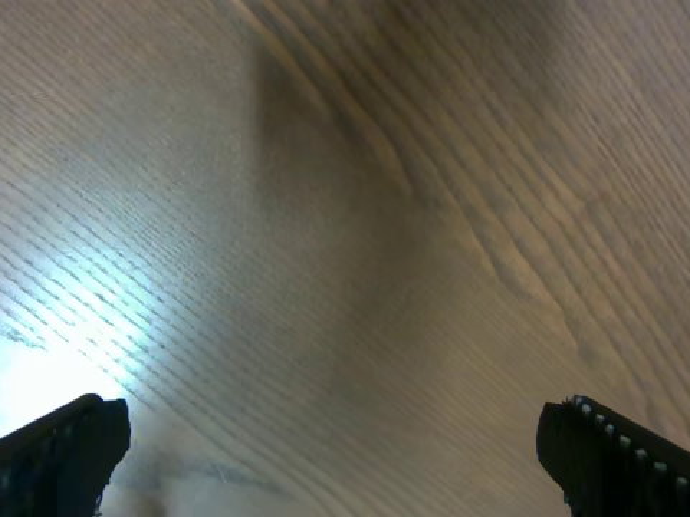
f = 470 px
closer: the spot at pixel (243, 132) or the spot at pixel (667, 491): spot at pixel (667, 491)
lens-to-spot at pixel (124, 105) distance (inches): 8.5
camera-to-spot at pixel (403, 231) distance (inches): 10.4
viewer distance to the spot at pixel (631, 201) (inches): 11.6
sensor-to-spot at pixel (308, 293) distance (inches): 10.2
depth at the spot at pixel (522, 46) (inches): 10.1
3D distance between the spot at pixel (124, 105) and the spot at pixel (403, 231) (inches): 6.1
